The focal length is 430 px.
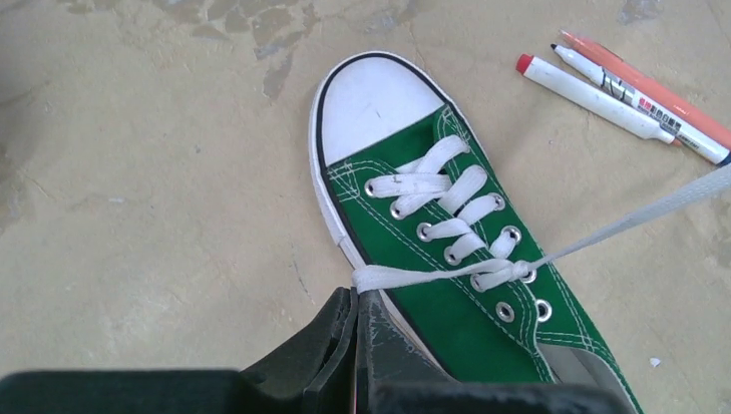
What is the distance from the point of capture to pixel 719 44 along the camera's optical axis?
0.280 meters

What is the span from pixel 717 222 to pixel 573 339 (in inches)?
6.24

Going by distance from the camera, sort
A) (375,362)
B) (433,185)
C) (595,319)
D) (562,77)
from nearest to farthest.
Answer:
(375,362) < (433,185) < (595,319) < (562,77)

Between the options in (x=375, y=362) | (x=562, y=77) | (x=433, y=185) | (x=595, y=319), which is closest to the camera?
(x=375, y=362)

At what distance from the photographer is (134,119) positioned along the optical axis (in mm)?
262

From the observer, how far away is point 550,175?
0.839 ft

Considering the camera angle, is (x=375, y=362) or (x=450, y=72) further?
(x=450, y=72)

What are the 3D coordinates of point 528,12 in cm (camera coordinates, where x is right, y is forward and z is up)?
(10.8, 28.4, 12.8)

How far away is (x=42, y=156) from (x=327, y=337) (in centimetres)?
24.8

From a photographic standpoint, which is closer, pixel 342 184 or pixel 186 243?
pixel 342 184

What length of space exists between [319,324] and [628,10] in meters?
0.306

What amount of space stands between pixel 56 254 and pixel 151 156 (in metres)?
0.074

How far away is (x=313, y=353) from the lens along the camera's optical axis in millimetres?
85

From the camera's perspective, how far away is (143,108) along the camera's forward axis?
0.867 ft

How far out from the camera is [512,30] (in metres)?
0.280

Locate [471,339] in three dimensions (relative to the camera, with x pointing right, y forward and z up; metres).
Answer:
(0.046, 0.182, -0.057)

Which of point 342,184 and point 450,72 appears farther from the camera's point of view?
point 450,72

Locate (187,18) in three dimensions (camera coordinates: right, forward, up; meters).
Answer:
(-0.113, 0.280, 0.119)

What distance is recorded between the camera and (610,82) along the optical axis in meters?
0.263

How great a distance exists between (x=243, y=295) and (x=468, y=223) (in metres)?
0.129

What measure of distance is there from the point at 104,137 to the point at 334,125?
0.142 meters

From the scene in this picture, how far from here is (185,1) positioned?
11.14 inches

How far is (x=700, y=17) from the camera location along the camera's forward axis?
285 mm
